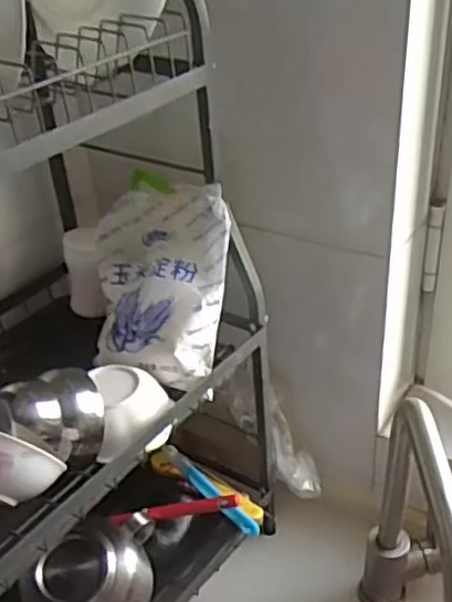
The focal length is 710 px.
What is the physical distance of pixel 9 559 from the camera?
47.2 cm

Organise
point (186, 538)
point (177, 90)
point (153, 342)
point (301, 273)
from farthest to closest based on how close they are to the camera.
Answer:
point (301, 273) → point (186, 538) → point (153, 342) → point (177, 90)

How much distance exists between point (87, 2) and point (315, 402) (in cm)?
54.6

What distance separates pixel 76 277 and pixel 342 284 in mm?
315

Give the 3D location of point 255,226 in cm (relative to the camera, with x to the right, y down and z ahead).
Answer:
(3.3, -8.0, 80.0)

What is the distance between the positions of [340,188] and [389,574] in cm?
43.1

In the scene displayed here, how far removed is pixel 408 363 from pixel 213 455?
0.296 metres

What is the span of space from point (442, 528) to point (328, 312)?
1.399 feet

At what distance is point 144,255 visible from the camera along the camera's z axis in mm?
684

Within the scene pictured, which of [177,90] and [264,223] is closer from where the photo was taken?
[177,90]

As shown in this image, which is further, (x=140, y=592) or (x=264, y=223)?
(x=264, y=223)

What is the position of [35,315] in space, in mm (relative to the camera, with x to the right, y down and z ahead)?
(-204, 17, 775)

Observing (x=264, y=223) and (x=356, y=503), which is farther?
(x=356, y=503)

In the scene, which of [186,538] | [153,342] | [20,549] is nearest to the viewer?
[20,549]

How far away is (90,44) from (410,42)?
254mm

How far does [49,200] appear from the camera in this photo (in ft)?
2.631

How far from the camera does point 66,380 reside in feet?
1.959

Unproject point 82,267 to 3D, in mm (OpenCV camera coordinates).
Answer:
(-151, -33, 761)

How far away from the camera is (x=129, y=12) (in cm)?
57.0

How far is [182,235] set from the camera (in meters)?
0.669

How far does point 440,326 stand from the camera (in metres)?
0.817

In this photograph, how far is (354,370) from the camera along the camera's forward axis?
910 millimetres

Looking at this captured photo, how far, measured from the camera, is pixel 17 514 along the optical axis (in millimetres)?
547
